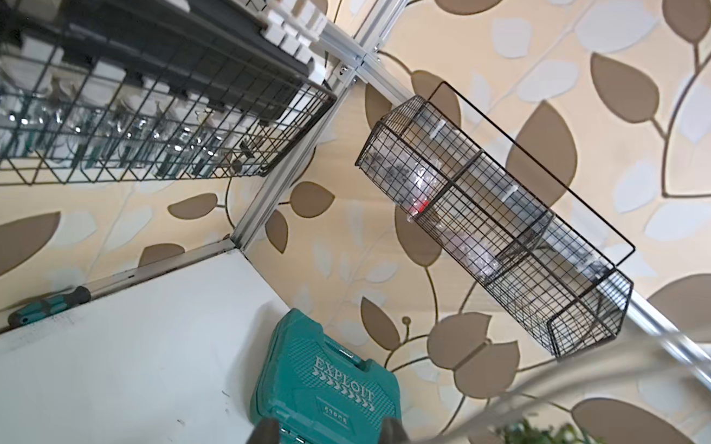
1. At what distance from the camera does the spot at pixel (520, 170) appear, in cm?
approx. 58.2 centimeters
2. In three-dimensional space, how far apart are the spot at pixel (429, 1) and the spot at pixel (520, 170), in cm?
approx. 28.8 centimeters
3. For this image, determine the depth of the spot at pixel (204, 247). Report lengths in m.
approx. 0.675 meters
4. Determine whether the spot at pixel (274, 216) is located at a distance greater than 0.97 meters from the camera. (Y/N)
N
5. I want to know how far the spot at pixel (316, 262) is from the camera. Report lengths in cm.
approx. 74.5 centimeters
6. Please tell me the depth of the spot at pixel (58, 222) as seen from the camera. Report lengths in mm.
approx. 374 millimeters
